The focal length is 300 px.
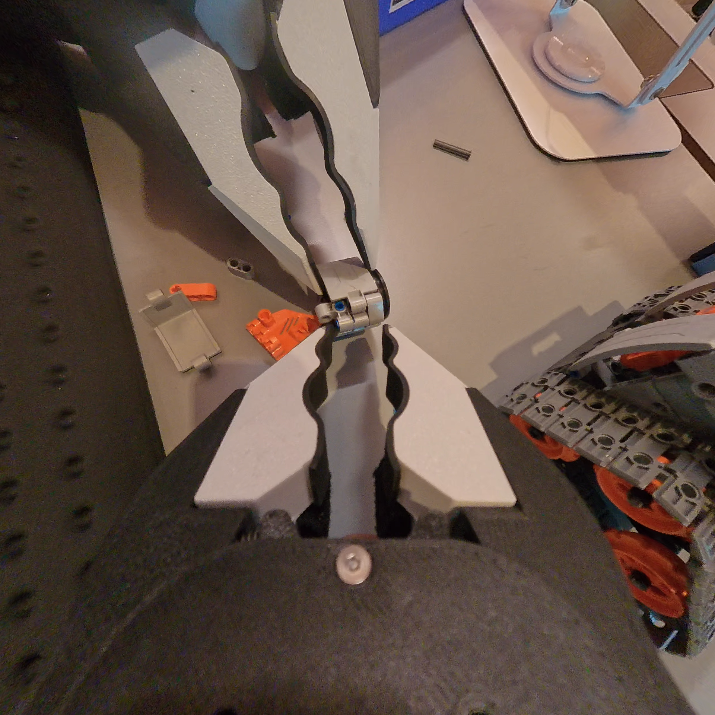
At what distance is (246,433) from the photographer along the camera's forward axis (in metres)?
0.08

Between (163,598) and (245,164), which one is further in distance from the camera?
(245,164)

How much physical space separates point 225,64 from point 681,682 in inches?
13.54

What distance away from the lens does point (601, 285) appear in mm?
227

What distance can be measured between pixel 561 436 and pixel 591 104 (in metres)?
0.34

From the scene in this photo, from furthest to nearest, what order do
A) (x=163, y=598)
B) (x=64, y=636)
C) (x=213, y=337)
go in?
(x=213, y=337) → (x=64, y=636) → (x=163, y=598)

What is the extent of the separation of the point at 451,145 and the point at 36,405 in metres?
0.31

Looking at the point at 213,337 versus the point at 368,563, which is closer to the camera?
the point at 368,563

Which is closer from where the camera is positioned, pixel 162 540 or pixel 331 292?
pixel 162 540

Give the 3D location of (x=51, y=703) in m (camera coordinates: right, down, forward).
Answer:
(-0.040, 0.045, 0.039)

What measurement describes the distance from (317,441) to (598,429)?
0.12 meters

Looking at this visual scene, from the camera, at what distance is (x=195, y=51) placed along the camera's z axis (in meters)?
0.10

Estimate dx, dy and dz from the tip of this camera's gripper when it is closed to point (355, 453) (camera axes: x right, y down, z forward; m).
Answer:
(-0.002, 0.068, 0.014)

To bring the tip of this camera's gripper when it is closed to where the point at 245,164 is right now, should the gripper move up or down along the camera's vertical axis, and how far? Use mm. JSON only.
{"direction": "up", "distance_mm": 59}

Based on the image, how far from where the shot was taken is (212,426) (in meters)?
0.08

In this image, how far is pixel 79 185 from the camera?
0.18m

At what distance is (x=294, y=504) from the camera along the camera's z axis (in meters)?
0.07

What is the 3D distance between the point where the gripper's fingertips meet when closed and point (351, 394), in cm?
4.3

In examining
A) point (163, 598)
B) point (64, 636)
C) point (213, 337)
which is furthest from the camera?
point (213, 337)

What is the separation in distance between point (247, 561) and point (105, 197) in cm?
24.0

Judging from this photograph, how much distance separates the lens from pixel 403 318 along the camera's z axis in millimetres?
195

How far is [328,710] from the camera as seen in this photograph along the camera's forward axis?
0.119 feet

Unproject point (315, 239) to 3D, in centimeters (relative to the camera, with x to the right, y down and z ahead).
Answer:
(-2.8, -8.0, 20.3)

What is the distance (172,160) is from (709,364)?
0.979 ft

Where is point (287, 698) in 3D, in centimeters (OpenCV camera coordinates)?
(-0.9, 4.2, 3.7)

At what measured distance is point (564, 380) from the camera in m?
0.15

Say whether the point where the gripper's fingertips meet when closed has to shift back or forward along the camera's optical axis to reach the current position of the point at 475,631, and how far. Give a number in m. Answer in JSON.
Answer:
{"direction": "back", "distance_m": 0.110}
